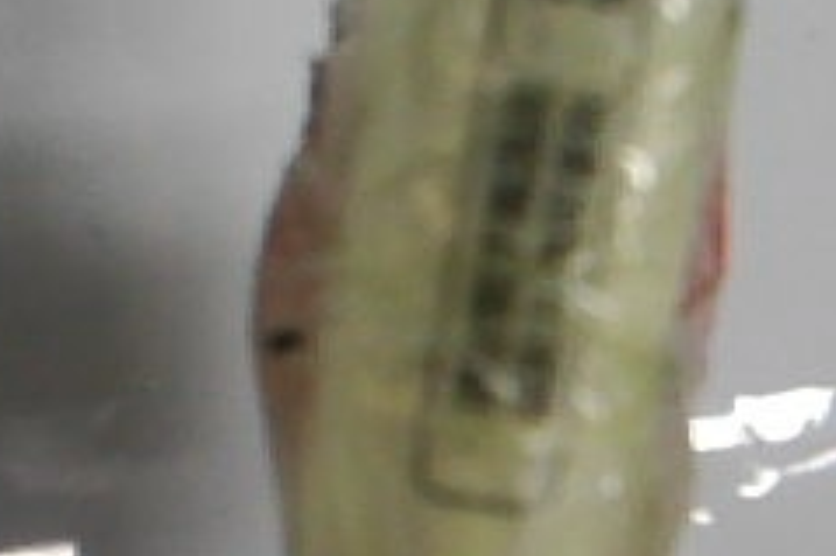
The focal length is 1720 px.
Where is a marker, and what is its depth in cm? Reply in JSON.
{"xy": [519, 365], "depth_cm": 7.4}
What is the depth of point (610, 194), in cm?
7.3
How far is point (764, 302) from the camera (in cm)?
14.7
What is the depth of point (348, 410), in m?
0.076
